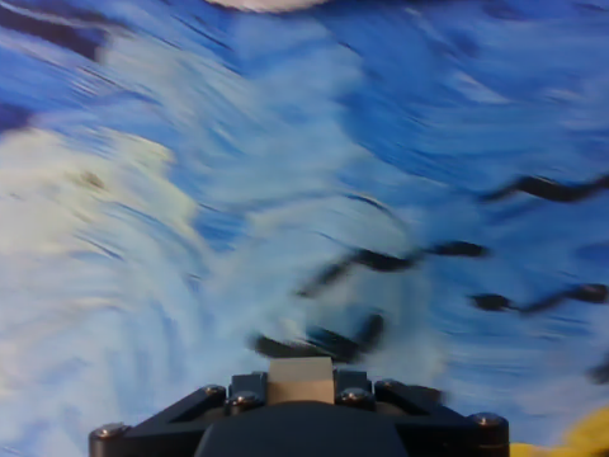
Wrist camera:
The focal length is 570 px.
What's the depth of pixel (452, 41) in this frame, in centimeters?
About 27.4 cm from the camera.
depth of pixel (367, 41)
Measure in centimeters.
Pixel (367, 41) sits about 27.4 cm away.
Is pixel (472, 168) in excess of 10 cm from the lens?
Yes.
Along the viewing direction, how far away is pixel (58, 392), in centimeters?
29.9 cm from the camera.
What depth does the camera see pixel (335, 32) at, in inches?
About 10.8 in.
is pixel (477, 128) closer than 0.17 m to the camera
No.
